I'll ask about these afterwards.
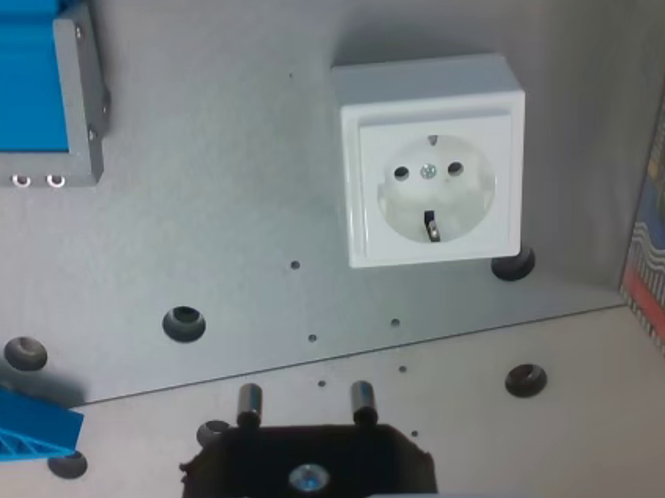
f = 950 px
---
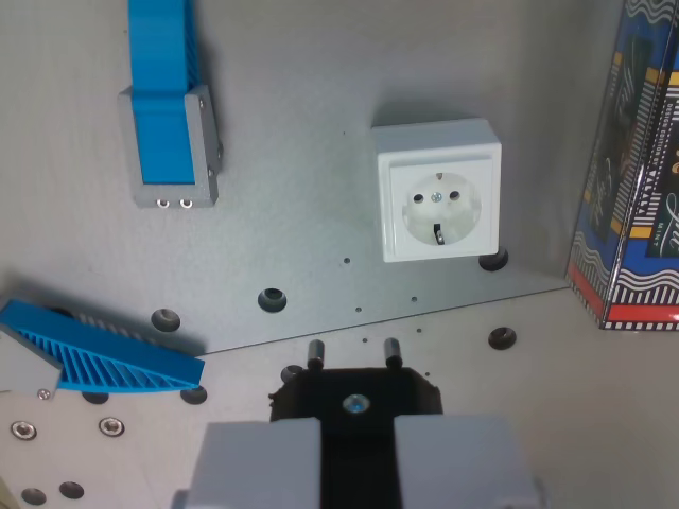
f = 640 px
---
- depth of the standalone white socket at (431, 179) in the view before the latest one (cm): 34.3
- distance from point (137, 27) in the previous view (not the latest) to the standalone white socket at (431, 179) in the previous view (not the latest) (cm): 12.0
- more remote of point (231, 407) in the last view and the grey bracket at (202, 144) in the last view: point (231, 407) in the last view
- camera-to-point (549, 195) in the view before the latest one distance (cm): 38.4
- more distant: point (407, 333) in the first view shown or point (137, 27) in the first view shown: point (407, 333) in the first view shown
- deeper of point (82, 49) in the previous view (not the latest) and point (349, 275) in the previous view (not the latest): point (349, 275) in the previous view (not the latest)
